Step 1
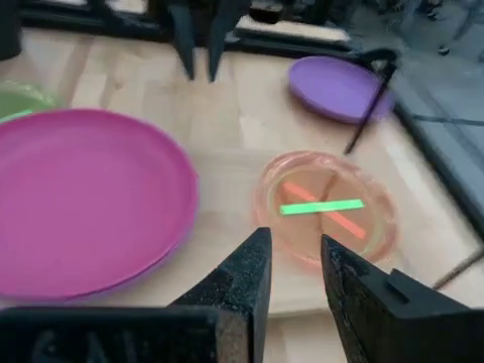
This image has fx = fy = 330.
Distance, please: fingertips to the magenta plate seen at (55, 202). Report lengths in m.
0.249
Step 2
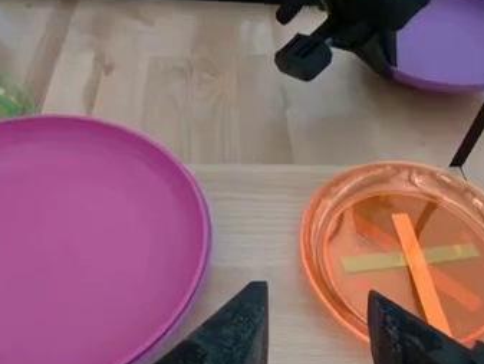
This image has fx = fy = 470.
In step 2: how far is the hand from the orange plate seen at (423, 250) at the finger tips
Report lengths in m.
0.223
